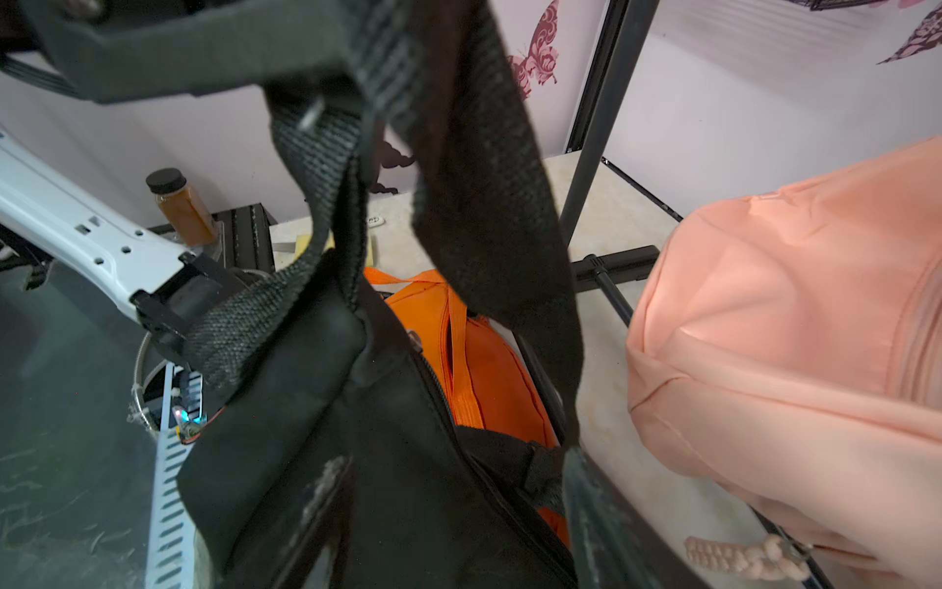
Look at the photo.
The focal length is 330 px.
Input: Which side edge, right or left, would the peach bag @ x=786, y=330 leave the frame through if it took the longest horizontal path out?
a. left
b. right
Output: a.
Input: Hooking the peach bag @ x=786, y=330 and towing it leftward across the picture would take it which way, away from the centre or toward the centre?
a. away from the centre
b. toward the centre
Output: b.
